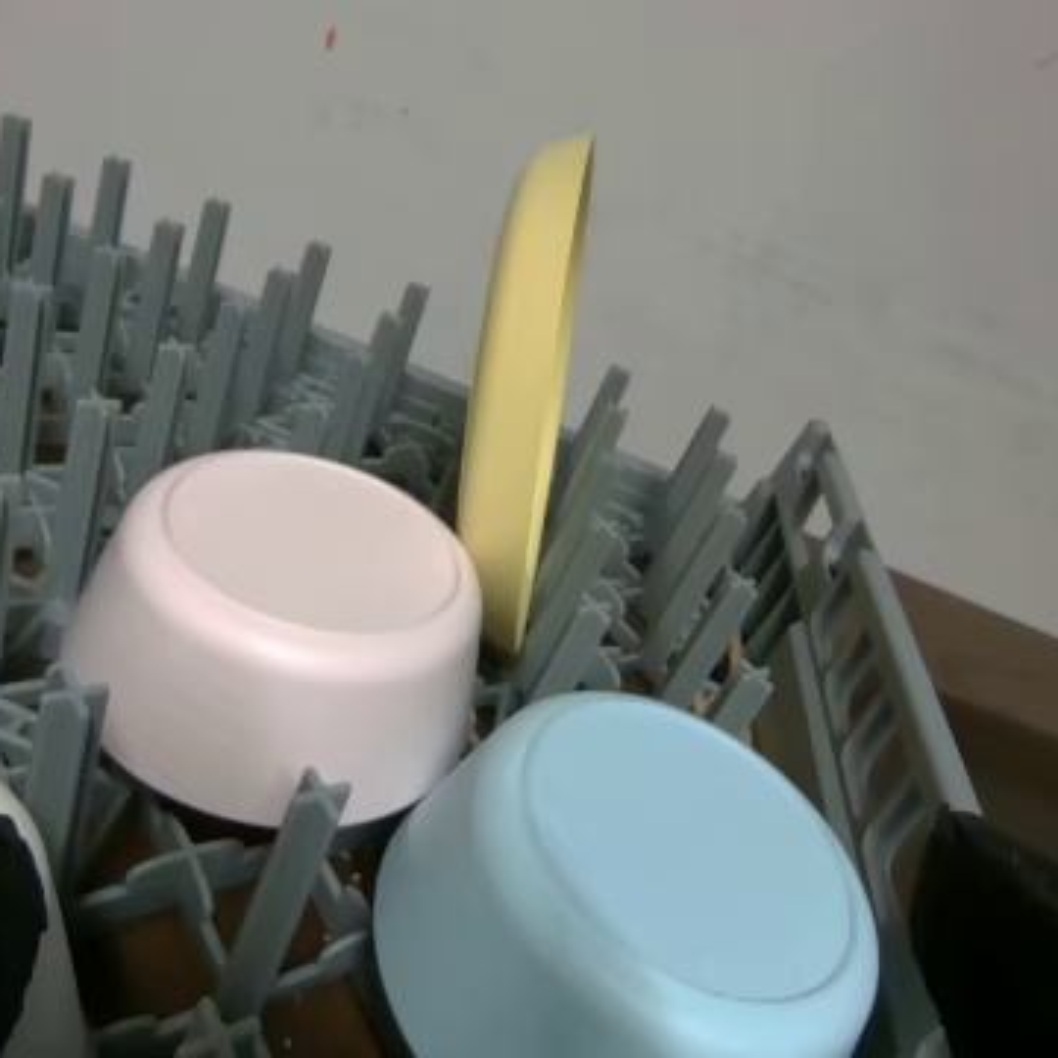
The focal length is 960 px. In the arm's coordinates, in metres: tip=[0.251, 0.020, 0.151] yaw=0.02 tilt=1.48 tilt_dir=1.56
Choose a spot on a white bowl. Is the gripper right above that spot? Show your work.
White bowl: pixel (274, 627)
Where the gripper would land: below the picture
Offset right in the picture ≈ -0.021 m
Offset up in the picture ≈ 0.115 m
Picture right, in the arm's axes = (cos(yaw), sin(yaw)) = (cos(0.02), sin(0.02)) = (1.000, 0.020)
Picture up, in the arm's axes = (-sin(yaw), cos(yaw)) = (-0.020, 1.000)
Move = offset right * picture right + offset up * picture up = -0.021 * (1.000, 0.020) + 0.115 * (-0.020, 1.000) = (-0.023, 0.115) m
Target = tip + move = (0.251, 0.020) + (-0.023, 0.115) = (0.228, 0.135) m
Distance to move = sqrt((-0.023)^2 + 0.115^2) = 0.117 m
Lined up (within 0.02 m)? 0.117 >= 0.02, so no
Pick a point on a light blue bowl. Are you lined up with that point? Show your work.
Light blue bowl: pixel (621, 897)
Where the gripper would land: below the picture
Offset right in the picture ≈ 0.060 m
Offset up in the picture ≈ 0.061 m
Picture right, in the arm's axes = (cos(yaw), sin(yaw)) = (cos(0.02), sin(0.02)) = (1.000, 0.020)
Picture up, in the arm's axes = (-sin(yaw), cos(yaw)) = (-0.020, 1.000)
Move = offset right * picture right + offset up * picture up = 0.060 * (1.000, 0.020) + 0.061 * (-0.020, 1.000) = (0.059, 0.062) m
Target = tip + move = (0.251, 0.020) + (0.059, 0.062) = (0.310, 0.082) m
Distance to move = sqrt(0.059^2 + 0.062^2) = 0.086 m
Lined up (within 0.02 m)? 0.086 >= 0.02, so no
